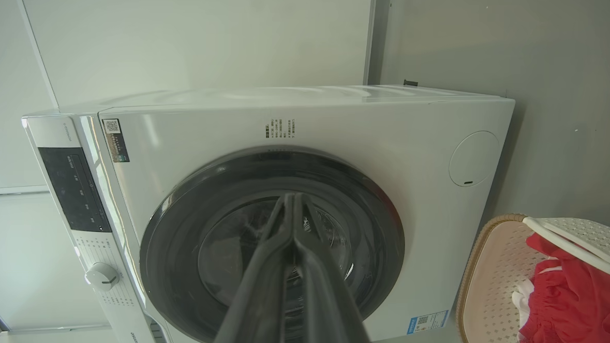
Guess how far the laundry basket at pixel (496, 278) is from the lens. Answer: 41.7cm.
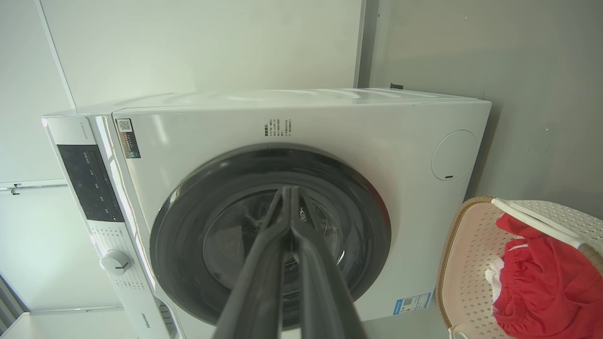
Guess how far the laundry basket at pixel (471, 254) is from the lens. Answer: 44.4cm.
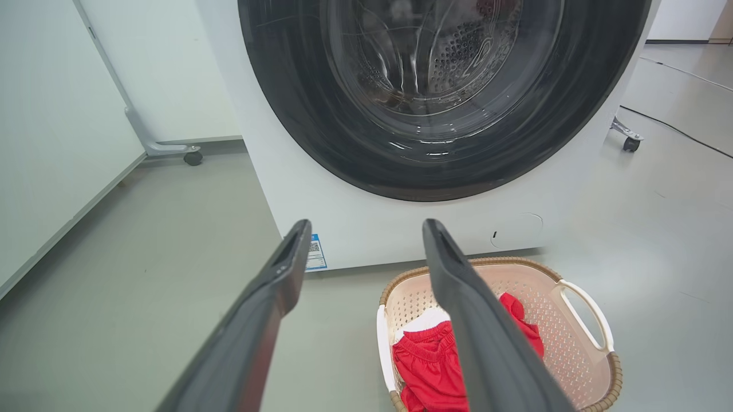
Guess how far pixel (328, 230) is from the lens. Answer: 56.3cm.
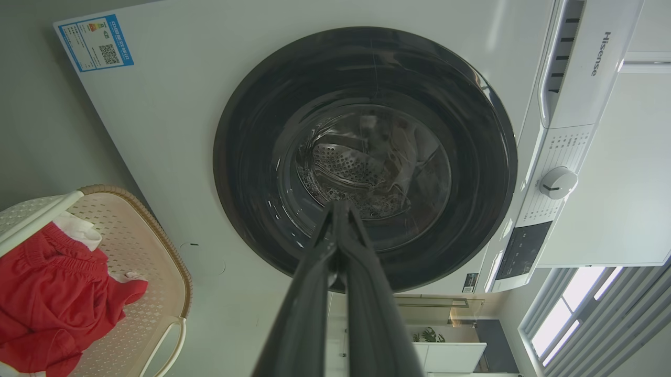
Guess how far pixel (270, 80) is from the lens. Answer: 35.7cm.
